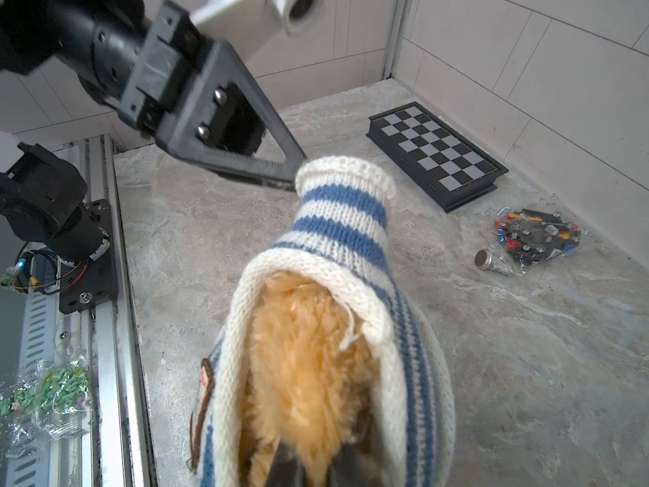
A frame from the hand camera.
Relative to the camera, the surface at <593, 63> sits at a depth of 46.0 centimeters.
Measured from the camera, the closer of the surface at <138, 190> and the surface at <284, 326> is the surface at <284, 326>.
Given the surface at <512, 36> and the surface at <41, 303>, the farther one from the lens is the surface at <512, 36>.
Measured from the camera, the surface at <304, 263> is 9.1 centimeters away.
distance from the surface at <284, 326> to the surface at <544, 246> is roughly 47.8 centimeters
As the crow flies, the surface at <304, 263> to the surface at <138, 190> is 54.3 centimeters.
The surface at <593, 63> and the surface at <41, 303> sit about 87.6 centimeters from each other.
